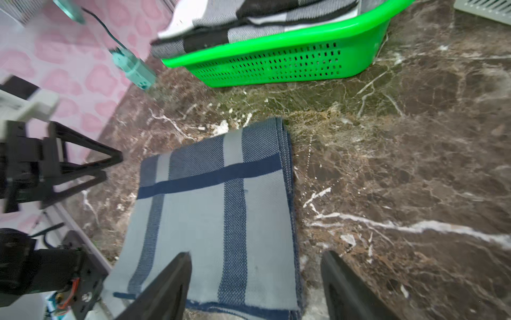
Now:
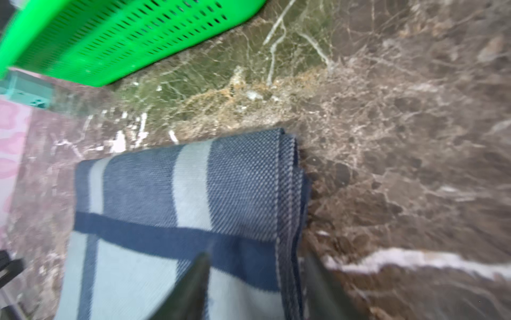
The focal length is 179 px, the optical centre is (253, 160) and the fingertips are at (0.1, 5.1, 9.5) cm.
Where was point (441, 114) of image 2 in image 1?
[468, 155]
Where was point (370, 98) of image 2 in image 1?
[427, 139]
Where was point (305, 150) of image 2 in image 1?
[380, 159]
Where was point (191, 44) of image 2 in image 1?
[301, 80]
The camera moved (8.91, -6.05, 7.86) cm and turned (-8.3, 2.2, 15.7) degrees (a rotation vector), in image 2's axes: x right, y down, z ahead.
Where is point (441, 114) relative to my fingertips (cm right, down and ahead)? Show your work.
In image 1: (468, 155)
Lens distortion: small
Corrected for the turn = (468, 155) rotated by (8.3, -2.2, -15.7) degrees = (447, 73)
Parallax in y = 73 - 114 = -41 px
Pixels from centre = 73 - 160 = -87 px
Depth = (focal length * move down - pixels from centre * move ahead) / parallax = (179 * (-6.05) - (-87) * 7.86) / (-41) = (-1082.95 - (-683.82)) / (-41) = -399.13 / (-41) = 9.7 cm
Right of the camera = (x - centre x) * depth / focal length = (441 - 253) * 9.7 / 179 = 10.2 cm
Down from the camera = (y - centre y) * depth / focal length = (114 - 160) * 9.7 / 179 = -2.5 cm
From the fingertips = (right, down, depth) - fingertips = (10.2, -2.5, 9.7) - (0.1, 5.1, 9.5) = (10.1, -7.6, 0.2) cm
Between the fingers? no
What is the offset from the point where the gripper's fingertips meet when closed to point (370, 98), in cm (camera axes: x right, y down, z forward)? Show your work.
In image 1: (427, 139)
Lens distortion: small
Corrected for the turn = (427, 139) rotated by (8.3, -2.2, -15.7) degrees = (406, 67)
Parallax in x = 406 - 370 = 36 px
Pixels from centre = 406 - 253 = 153 px
Depth = (focal length * move right - pixels from centre * move ahead) / parallax = (179 * 8.91 - 153 * 7.86) / 36 = (1594.89 - 1202.58) / 36 = 392.31 / 36 = 10.9 cm
Right of the camera ~ 7.2 cm
Down from the camera ~ -3.5 cm
From the fingertips = (right, down, depth) - fingertips = (7.2, -3.5, 10.9) - (0.1, 5.1, 9.5) = (7.1, -8.6, 1.4) cm
Between the fingers? no
